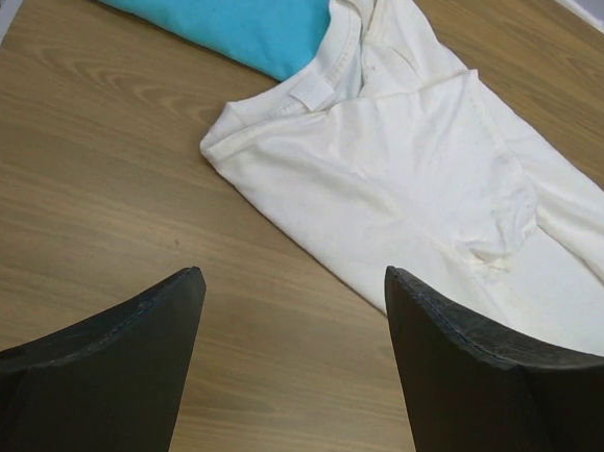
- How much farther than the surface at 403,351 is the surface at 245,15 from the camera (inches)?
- ~8.1in
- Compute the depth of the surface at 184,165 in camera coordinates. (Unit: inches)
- ~12.7in
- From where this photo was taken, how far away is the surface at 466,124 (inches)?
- ~16.0in
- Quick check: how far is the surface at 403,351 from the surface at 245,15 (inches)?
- ~11.9in
